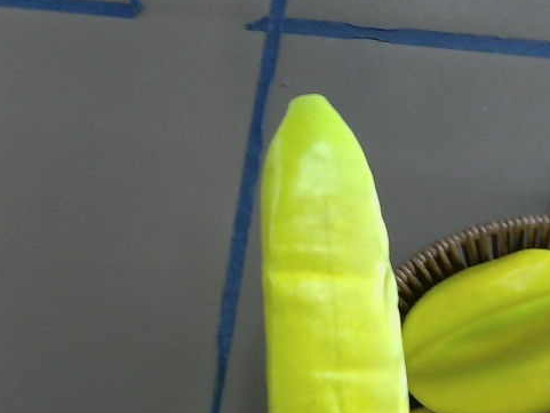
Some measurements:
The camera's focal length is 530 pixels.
> Depth reading at the point at [494, 106]?
A: 5.6 inches
B: 12.3 inches
C: 8.3 inches
D: 18.2 inches
B
> How far away does the point at [238, 142] sit from the point where this was shot?
A: 21.8 inches
B: 58.3 inches
C: 35.6 inches
D: 13.3 inches
D
> Estimate the distance from the camera to the point at [462, 331].
A: 9.4 inches
B: 22.6 inches
C: 14.6 inches
D: 6.1 inches
A
> Distance of the point at [462, 331] relative to the point at [156, 28]?
A: 10.6 inches
B: 17.8 inches
A
> Tell me: the point at [454, 78] or the point at [358, 159], which is nearer the camera?
A: the point at [454, 78]
B: the point at [358, 159]
B
> How far away does the point at [156, 28] sit from the point where this was shot?
A: 23.8 inches
B: 39.7 inches
C: 14.2 inches
C
